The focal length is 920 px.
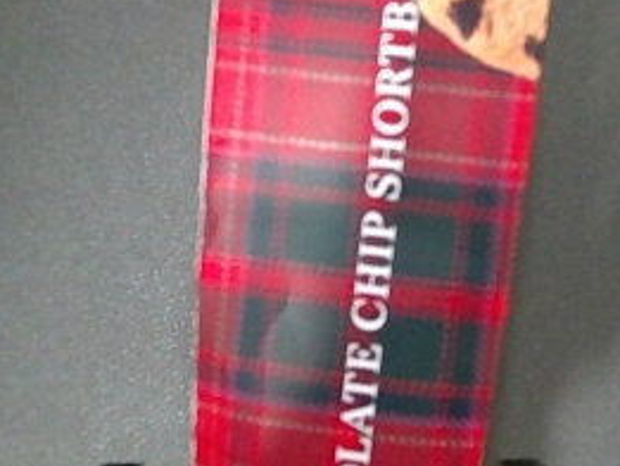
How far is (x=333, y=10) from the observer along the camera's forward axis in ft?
0.355

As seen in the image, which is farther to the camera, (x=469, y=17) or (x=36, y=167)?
(x=36, y=167)

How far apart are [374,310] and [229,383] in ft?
0.068

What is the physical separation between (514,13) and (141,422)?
0.139 m

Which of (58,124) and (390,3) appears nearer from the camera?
(390,3)

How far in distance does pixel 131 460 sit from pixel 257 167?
0.120 m

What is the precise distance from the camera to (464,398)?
0.371 ft

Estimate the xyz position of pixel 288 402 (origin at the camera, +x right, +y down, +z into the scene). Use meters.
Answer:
(-0.002, 0.021, 0.115)

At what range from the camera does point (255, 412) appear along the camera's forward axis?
0.380ft

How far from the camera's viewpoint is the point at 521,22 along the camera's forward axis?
10.6cm

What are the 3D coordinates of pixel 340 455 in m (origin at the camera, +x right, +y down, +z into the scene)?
(0.004, 0.027, 0.114)

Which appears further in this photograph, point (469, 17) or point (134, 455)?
point (134, 455)

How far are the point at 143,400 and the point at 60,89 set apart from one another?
0.071m

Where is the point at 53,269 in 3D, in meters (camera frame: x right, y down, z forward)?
(-0.056, 0.008, 0.208)

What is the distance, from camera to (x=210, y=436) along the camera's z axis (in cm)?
11.9

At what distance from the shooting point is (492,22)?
0.348ft

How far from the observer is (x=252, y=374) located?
0.115 meters

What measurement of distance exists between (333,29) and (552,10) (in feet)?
0.293

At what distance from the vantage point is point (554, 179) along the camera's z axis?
0.187m

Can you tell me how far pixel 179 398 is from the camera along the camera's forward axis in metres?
0.208

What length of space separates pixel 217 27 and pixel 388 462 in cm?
5.8
